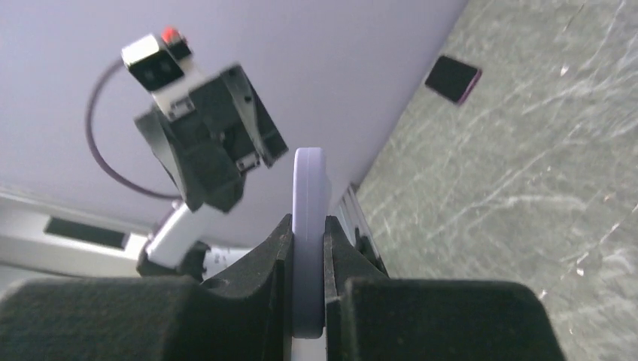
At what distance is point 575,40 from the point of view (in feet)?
1.39

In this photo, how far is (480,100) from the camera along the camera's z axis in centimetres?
54.9

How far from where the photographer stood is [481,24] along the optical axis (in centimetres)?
61.0

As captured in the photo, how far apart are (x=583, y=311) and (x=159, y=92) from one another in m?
0.47

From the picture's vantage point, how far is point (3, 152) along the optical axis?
72.2 cm

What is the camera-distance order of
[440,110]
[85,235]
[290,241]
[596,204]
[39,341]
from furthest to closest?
1. [85,235]
2. [440,110]
3. [596,204]
4. [290,241]
5. [39,341]

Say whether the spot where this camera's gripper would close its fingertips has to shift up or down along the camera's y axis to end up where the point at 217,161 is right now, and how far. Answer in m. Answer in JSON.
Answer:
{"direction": "up", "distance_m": 0.037}

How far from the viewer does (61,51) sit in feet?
2.11

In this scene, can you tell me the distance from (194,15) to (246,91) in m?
0.45

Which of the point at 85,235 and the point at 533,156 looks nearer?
the point at 533,156

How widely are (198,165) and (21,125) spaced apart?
0.66 metres

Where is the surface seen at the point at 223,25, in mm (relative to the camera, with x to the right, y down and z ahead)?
(-206, -312, 661)

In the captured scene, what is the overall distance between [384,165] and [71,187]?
0.76m

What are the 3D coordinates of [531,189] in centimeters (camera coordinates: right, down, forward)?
(26.5, 1.4, 41.5)

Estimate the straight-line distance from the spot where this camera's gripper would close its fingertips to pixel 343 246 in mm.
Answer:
50

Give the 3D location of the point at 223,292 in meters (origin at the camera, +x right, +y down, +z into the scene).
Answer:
(-0.021, 0.023, 0.066)

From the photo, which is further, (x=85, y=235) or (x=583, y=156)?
(x=85, y=235)

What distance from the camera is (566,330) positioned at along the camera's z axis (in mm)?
330

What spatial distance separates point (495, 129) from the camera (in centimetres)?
50.0

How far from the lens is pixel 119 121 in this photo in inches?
28.48

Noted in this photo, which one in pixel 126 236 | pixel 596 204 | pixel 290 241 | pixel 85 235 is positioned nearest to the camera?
pixel 290 241

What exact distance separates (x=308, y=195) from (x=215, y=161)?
9.20 inches

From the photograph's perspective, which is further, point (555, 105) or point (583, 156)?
point (555, 105)

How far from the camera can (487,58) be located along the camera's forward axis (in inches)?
22.17

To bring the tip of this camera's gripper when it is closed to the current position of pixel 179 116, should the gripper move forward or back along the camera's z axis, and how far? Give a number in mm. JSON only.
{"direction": "forward", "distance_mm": 172}

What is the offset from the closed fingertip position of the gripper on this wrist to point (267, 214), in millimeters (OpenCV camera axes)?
(-155, 81, 766)

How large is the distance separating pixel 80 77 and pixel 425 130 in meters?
0.72
